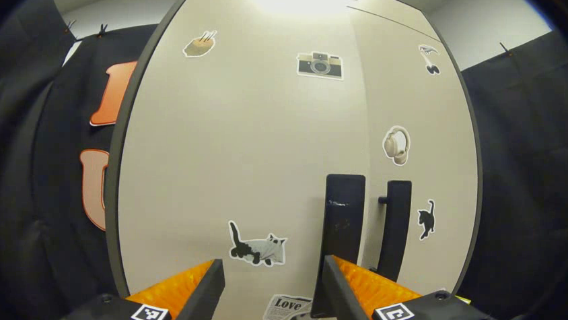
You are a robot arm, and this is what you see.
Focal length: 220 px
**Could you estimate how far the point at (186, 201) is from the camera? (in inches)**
7.4 in.

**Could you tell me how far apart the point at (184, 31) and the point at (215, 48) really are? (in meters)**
0.070 m.

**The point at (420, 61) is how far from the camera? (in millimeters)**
266 mm.

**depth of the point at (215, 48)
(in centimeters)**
22.1 cm.

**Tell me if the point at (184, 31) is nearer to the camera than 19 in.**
Yes.

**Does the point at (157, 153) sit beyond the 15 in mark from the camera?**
No.

